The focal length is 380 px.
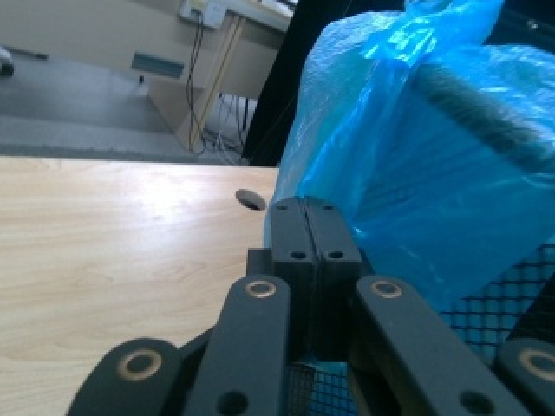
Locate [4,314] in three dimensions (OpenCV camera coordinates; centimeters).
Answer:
(-19.6, 7.6, 26.0)

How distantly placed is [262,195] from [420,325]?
20.24 inches

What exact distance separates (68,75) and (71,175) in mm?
1761

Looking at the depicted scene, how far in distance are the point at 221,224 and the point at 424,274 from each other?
36.6 cm

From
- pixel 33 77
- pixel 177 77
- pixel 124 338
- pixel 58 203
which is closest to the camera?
pixel 124 338

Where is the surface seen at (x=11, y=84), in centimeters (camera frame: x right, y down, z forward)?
(-113.6, -52.9, 155.0)

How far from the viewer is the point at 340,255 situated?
82 mm

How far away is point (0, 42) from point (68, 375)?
1327 mm

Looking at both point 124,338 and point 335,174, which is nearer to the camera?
point 335,174

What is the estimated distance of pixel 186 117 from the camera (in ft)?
5.710

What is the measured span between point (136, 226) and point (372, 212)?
0.325 metres

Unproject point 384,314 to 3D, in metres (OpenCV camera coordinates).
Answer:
(0.018, 0.018, 0.065)

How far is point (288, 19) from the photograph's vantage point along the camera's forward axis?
1607mm

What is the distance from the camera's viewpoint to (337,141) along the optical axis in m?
0.117

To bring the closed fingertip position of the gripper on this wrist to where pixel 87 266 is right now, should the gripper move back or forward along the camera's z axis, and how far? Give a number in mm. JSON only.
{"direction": "forward", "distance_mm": 212}

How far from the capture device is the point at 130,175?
0.459 meters

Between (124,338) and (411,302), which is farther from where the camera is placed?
(124,338)

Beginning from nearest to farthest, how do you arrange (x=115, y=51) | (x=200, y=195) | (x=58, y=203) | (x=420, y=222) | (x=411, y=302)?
1. (x=411, y=302)
2. (x=420, y=222)
3. (x=58, y=203)
4. (x=200, y=195)
5. (x=115, y=51)

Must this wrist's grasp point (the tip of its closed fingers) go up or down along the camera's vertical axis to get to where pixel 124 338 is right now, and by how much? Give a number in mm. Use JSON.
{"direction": "down", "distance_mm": 95}

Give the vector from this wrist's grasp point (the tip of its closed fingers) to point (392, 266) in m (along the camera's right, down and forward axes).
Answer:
(0.031, 0.011, 0.007)

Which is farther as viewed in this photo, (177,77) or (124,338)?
(177,77)

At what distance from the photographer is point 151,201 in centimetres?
43.7

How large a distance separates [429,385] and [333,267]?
0.031 metres

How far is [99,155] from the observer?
1453 mm

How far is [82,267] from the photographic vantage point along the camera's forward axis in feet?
1.055

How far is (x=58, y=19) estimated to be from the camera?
118.2 centimetres

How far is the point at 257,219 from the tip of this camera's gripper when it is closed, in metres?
0.398
